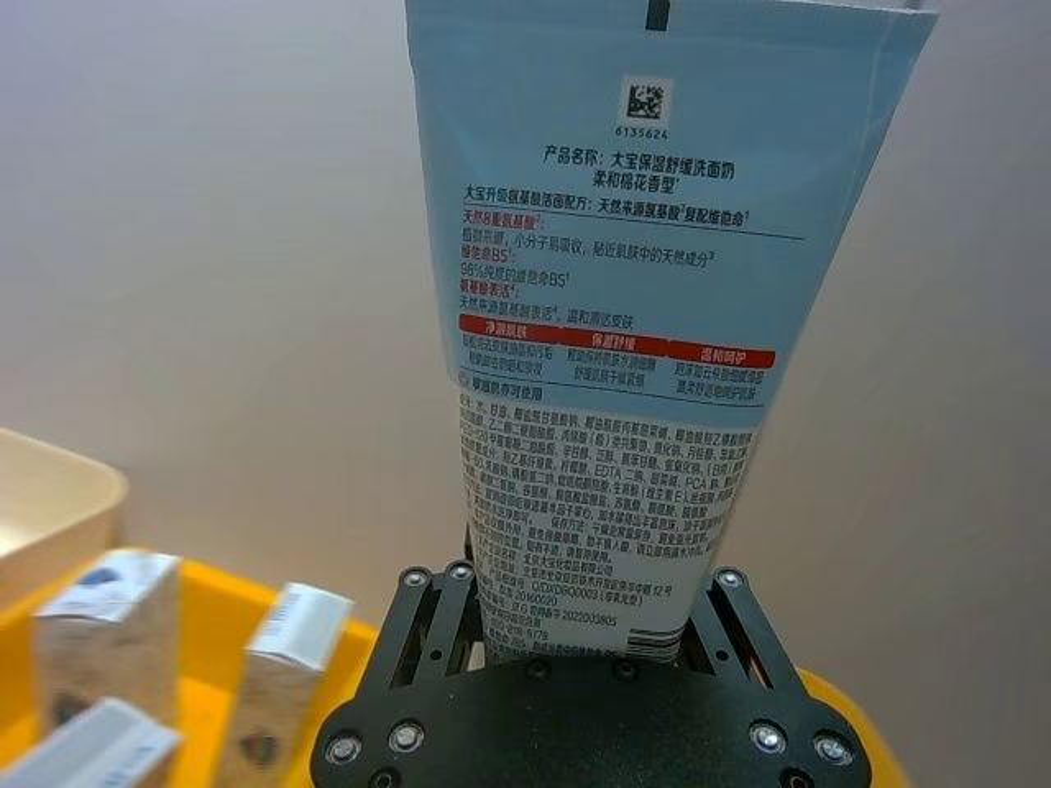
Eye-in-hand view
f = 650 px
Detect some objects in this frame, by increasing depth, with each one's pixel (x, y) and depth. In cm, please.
- small cardboard box: [112, 744]; 22.5 cm
- small cardboard box: [114, 632]; 28.2 cm
- small cardboard box: [286, 660]; 29.2 cm
- yellow plastic bin: [220, 611]; 38.3 cm
- beige plastic bin: [59, 508]; 46.0 cm

